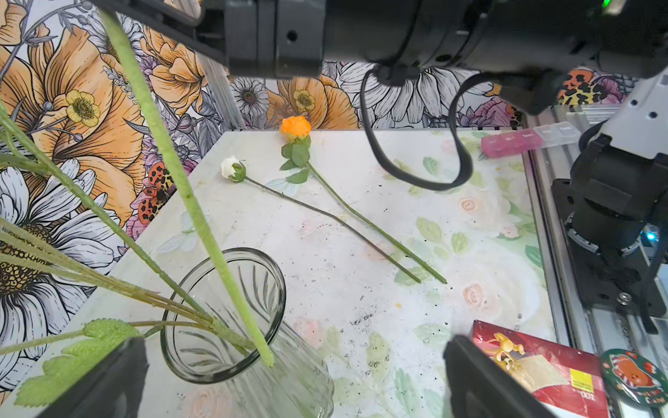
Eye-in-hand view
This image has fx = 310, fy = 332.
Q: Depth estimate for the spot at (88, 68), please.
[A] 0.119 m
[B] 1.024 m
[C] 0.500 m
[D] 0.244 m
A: [C]
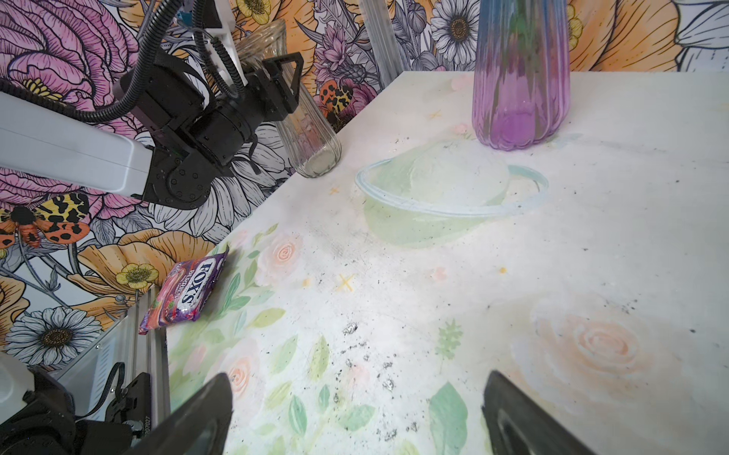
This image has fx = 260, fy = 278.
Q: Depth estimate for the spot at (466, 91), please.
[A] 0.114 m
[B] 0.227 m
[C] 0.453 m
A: [C]
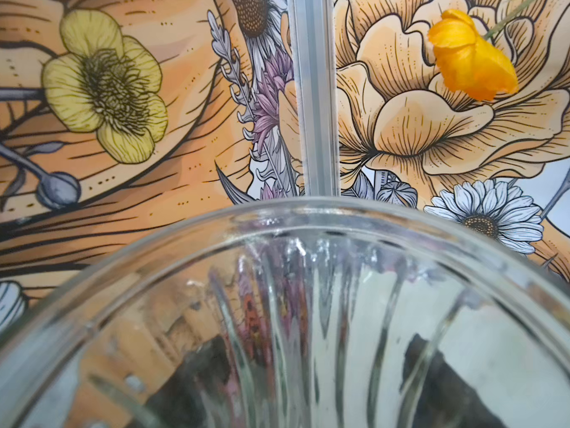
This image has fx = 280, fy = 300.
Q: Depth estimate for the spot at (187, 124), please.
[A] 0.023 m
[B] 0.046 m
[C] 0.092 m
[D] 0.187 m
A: [D]
